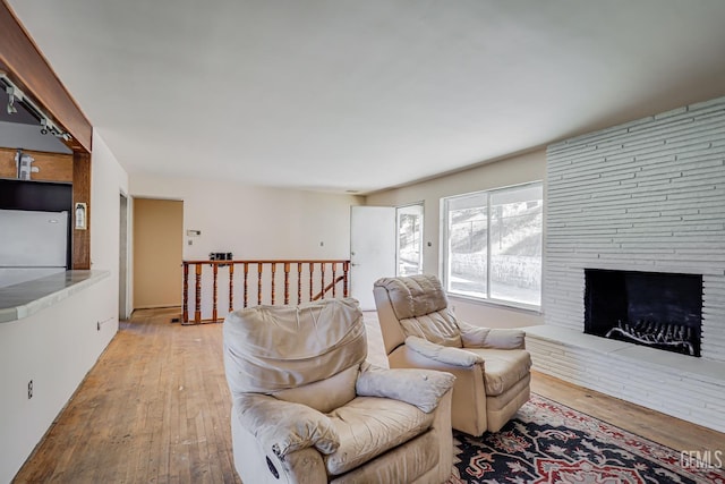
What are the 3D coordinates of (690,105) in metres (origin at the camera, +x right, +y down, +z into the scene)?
(2.60, -1.08, 2.92)

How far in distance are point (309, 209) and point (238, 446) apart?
5.77m

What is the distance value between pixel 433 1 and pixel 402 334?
2.08m

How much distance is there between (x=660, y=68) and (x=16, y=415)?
424cm

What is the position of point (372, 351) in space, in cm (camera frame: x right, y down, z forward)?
(11, 128, 428)

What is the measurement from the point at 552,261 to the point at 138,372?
4.39 metres

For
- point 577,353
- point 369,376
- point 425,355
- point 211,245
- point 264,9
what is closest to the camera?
point 264,9

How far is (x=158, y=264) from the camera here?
22.9 feet

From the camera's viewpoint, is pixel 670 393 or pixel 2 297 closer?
pixel 2 297

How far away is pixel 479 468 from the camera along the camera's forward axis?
2088mm

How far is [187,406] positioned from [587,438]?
287cm

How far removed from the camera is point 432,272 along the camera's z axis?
5895 mm

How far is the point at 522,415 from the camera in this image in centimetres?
273

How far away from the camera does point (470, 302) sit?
513 centimetres

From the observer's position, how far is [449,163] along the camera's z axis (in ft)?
15.9

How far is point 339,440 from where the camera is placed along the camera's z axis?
1500 mm

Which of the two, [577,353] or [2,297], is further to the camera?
[577,353]

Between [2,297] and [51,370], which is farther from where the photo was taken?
[51,370]

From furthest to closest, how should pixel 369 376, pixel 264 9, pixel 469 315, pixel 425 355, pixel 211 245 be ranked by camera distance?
1. pixel 211 245
2. pixel 469 315
3. pixel 425 355
4. pixel 369 376
5. pixel 264 9

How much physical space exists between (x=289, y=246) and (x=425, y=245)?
266 cm

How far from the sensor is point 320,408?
189 cm

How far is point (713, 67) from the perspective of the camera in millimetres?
2256

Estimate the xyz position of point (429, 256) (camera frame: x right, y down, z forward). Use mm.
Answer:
(1095, 239, 5973)
